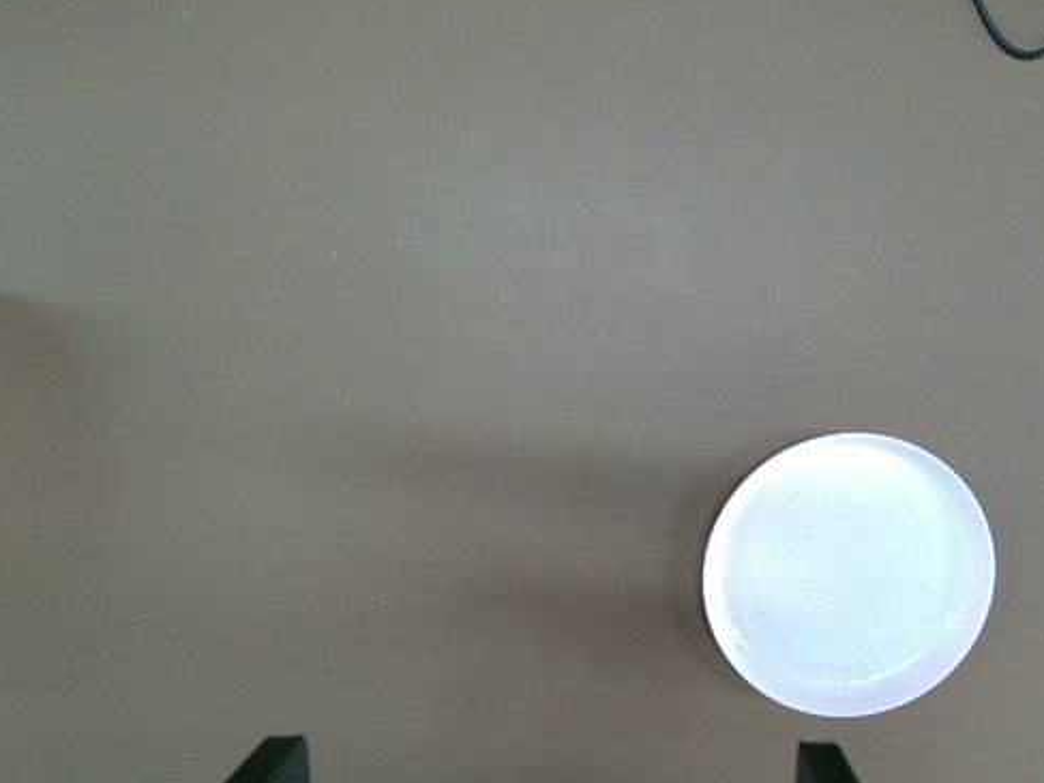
Operator: Quick check: width of the white plate? Roughly is fine.
Robot: The real width of the white plate is roughly 19 cm.
